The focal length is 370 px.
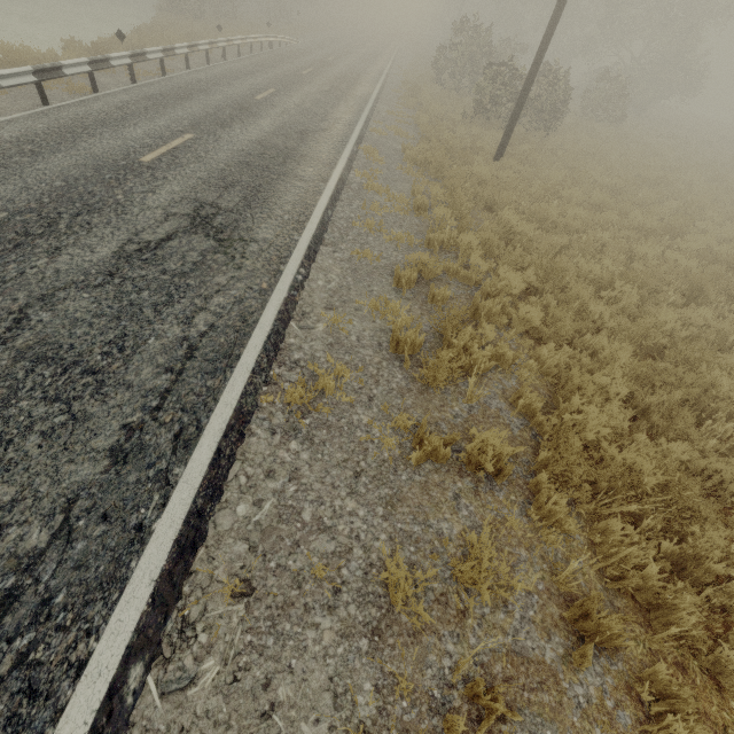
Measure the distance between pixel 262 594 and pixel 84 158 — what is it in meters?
8.44

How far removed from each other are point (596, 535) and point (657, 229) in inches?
380

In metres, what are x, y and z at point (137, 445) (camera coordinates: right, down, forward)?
(-2.02, 0.69, 3.22)

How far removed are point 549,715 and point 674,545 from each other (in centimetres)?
225

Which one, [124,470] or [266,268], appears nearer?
[124,470]

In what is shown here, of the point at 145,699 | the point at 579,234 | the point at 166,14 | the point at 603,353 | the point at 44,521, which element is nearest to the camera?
the point at 145,699

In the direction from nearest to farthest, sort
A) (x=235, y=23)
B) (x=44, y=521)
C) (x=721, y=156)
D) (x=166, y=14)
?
(x=44, y=521) < (x=721, y=156) < (x=166, y=14) < (x=235, y=23)

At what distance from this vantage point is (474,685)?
2426 millimetres

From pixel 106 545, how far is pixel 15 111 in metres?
11.7

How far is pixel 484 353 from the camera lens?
4.84 m

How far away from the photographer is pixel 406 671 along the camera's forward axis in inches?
97.2

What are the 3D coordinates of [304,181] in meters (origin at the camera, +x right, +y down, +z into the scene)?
(-1.40, -4.16, 8.23)

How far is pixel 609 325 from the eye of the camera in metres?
6.04

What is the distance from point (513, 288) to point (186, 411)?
17.0ft

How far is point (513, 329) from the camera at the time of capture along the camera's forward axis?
5488 millimetres

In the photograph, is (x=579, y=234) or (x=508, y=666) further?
(x=579, y=234)

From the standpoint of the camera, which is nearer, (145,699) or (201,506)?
(145,699)

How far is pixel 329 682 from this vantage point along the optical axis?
8.11 feet

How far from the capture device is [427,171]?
1088cm

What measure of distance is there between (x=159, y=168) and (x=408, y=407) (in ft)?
23.0

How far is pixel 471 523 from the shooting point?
343cm

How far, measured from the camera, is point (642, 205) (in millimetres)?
12102

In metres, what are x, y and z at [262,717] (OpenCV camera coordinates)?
(-0.66, 2.20, 2.30)
